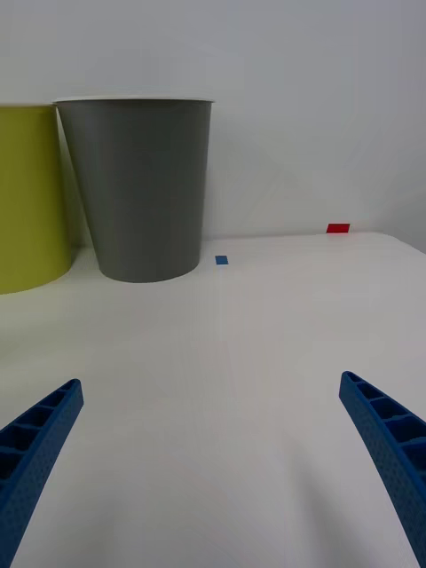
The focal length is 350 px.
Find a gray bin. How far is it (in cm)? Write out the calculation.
Pixel: (141, 182)
Edges: (134, 98), (134, 281)
Apparent size = 281 - 98 = 183 px
True size ≈ 22.8 cm
Depth = focal length * true size / apparent size = 350 * 22.8 / 183 = 43.6 cm
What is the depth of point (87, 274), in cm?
52.0
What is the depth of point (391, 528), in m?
0.19
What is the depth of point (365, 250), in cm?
58.7
